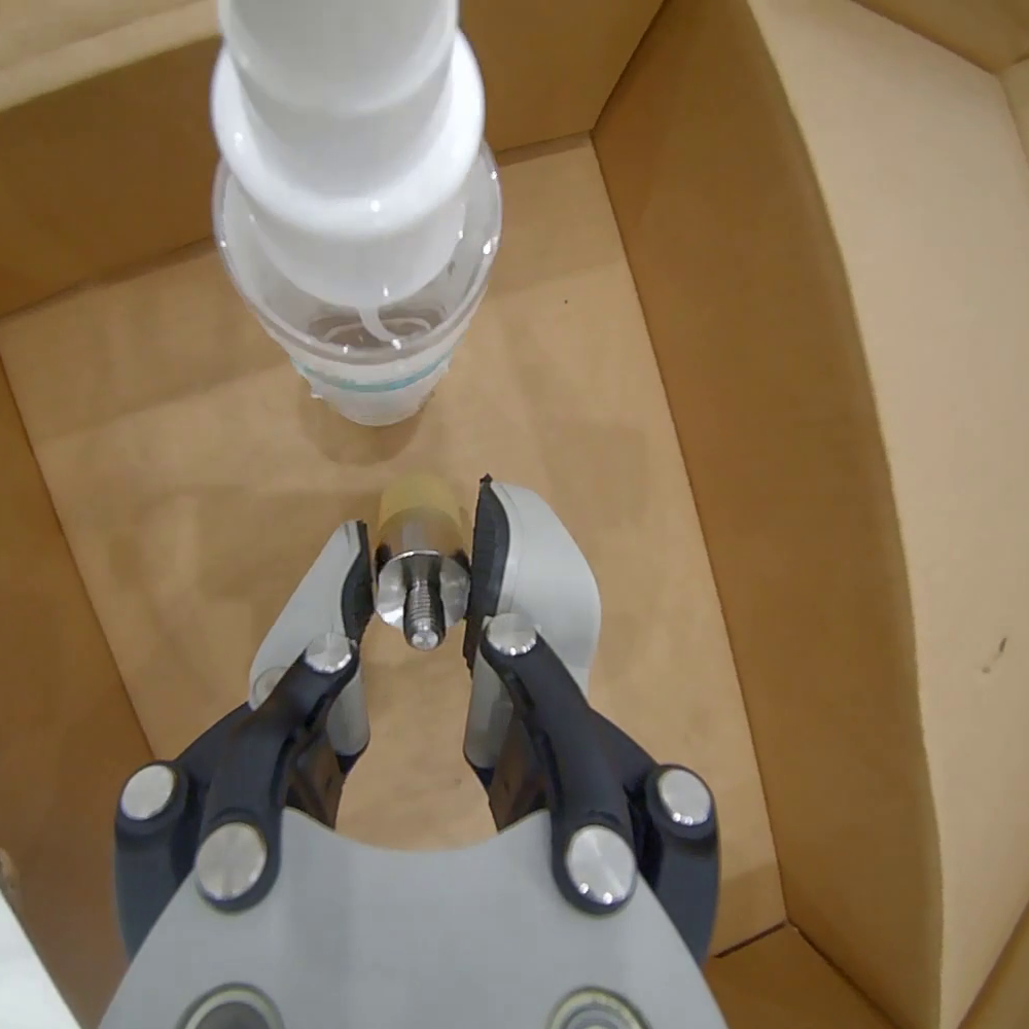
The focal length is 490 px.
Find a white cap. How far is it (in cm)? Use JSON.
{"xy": [347, 114], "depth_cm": 3.8}
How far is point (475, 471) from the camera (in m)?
0.162
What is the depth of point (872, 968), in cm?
14.8
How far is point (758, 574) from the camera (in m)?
0.151
